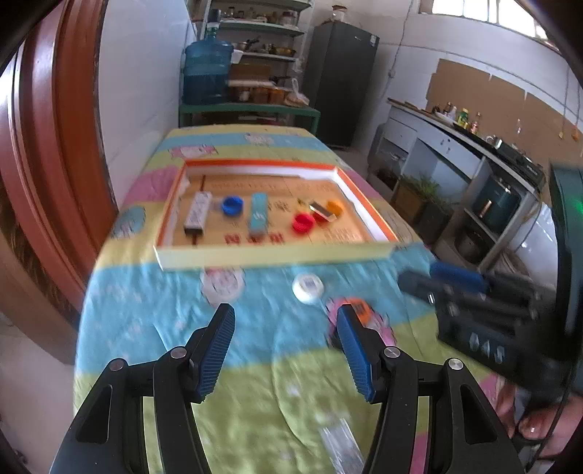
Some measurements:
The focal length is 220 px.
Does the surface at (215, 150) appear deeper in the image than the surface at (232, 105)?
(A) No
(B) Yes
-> (A)
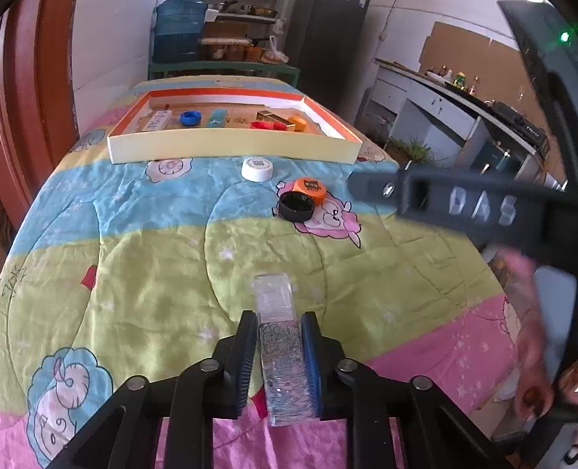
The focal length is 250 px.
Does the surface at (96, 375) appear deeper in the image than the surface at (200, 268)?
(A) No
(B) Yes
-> (A)
